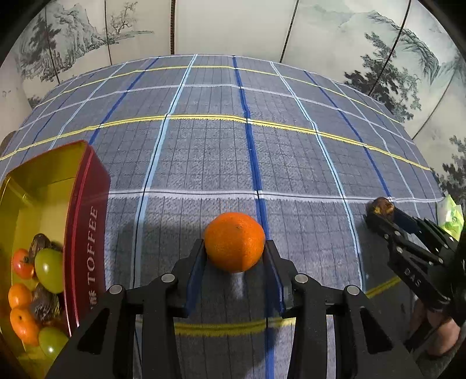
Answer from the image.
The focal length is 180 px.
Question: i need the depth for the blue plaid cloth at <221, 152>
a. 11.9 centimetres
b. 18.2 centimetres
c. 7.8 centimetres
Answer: b.

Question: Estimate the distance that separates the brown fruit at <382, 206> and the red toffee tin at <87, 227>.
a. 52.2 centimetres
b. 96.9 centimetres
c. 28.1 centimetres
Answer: c.

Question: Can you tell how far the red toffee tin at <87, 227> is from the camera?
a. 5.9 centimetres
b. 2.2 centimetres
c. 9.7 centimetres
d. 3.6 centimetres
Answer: c.

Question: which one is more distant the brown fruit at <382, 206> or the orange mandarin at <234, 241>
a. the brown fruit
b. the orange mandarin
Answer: a.

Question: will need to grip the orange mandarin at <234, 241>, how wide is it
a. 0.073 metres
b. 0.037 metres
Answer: b.

